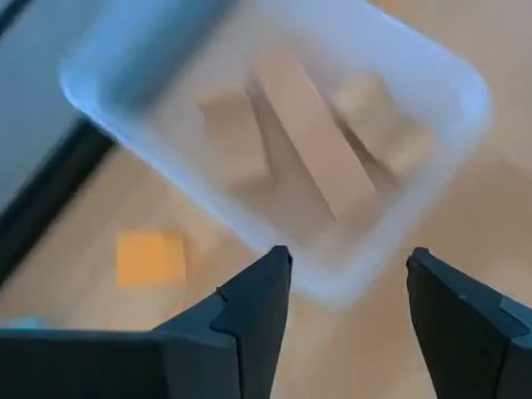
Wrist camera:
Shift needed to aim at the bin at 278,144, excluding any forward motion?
Approximately 3.3 cm to the left and 1.3 cm up.

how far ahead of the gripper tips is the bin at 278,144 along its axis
It's 12.7 cm.

